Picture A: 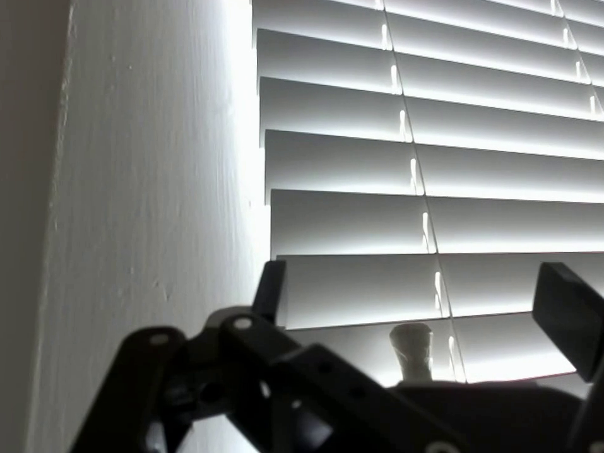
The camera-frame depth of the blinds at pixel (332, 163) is 0.316 m.
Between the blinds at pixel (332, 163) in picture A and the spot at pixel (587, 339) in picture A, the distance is 0.213 m.
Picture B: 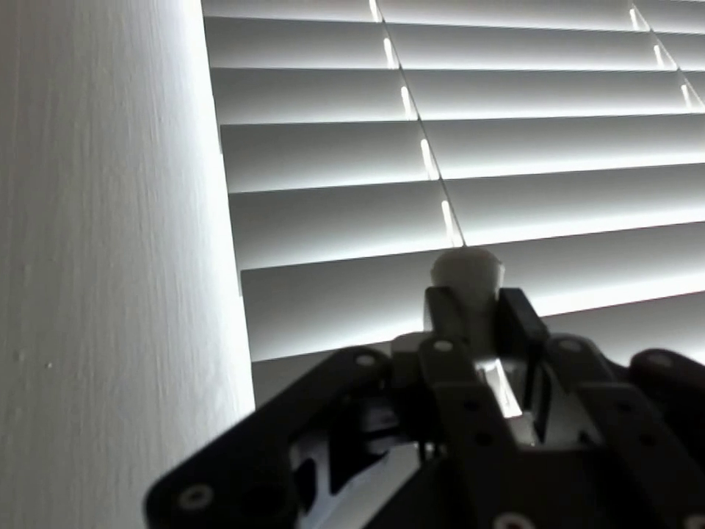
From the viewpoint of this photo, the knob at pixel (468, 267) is 0.168 m away.
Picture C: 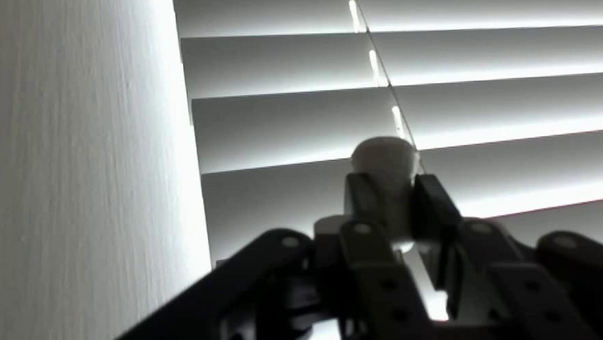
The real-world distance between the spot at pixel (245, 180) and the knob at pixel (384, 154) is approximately 0.094 m.
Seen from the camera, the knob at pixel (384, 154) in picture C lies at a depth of 0.164 m.
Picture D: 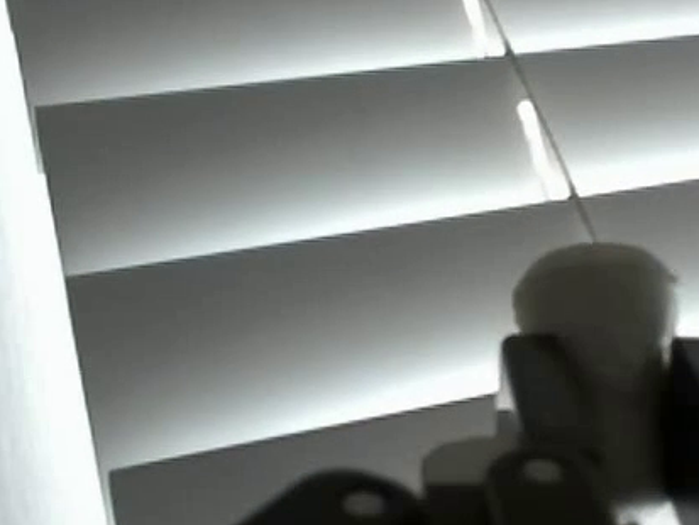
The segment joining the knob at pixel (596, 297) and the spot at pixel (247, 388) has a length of 0.093 m.
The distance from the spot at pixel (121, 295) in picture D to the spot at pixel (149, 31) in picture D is 0.074 m.
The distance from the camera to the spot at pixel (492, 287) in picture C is 0.098 m.
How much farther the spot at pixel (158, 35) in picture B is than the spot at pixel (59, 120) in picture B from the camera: 0.048 m.
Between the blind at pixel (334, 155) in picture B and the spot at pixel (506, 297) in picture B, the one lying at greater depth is the blind at pixel (334, 155) in picture B.
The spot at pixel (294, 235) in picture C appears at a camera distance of 0.121 m.
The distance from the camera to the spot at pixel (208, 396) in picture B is 0.256 m.
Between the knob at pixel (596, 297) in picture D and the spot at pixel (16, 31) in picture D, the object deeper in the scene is the spot at pixel (16, 31) in picture D.
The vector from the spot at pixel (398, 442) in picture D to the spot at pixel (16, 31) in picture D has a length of 0.130 m.
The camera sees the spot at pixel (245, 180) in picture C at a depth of 0.240 m.
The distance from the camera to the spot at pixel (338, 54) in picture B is 0.334 m.
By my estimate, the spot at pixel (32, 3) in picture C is 0.318 m from the camera.
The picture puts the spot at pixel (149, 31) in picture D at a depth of 0.291 m.
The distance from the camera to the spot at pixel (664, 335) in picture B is 0.273 m.
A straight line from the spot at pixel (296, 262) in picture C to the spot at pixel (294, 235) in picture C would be 0.009 m long.
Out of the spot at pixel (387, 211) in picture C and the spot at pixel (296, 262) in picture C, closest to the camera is the spot at pixel (296, 262) in picture C.
